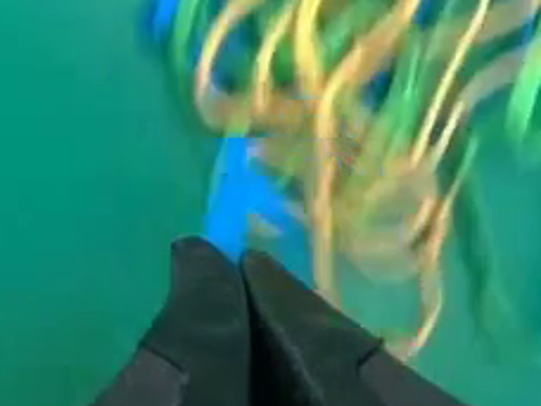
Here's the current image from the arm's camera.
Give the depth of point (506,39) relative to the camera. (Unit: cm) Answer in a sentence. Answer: In this image, the depth of point (506,39) is roughly 22.8 cm.
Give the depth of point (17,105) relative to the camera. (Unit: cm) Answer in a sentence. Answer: In this image, the depth of point (17,105) is roughly 21.1 cm.
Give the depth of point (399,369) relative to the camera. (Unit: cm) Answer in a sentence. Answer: In this image, the depth of point (399,369) is roughly 7.6 cm.
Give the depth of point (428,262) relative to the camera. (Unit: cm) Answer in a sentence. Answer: In this image, the depth of point (428,262) is roughly 23.9 cm.
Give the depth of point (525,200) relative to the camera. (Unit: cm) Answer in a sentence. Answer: In this image, the depth of point (525,200) is roughly 24.3 cm.
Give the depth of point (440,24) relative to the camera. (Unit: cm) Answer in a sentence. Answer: In this image, the depth of point (440,24) is roughly 22.1 cm.
